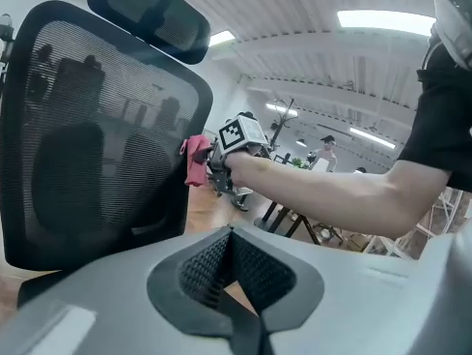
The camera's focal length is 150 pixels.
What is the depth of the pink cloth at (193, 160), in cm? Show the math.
Physical span ≈ 13.6 cm
Edge pixels: (191, 183), (196, 135)
Apparent span = √((196 − 191)² + (183 − 135)²) = 48 px
Depth = focal length × physical span ÷ apparent span = 150 × 13.6 ÷ 48 = 42.5 cm
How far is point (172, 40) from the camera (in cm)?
32.3
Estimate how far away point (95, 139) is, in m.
0.220
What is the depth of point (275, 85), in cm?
383.8
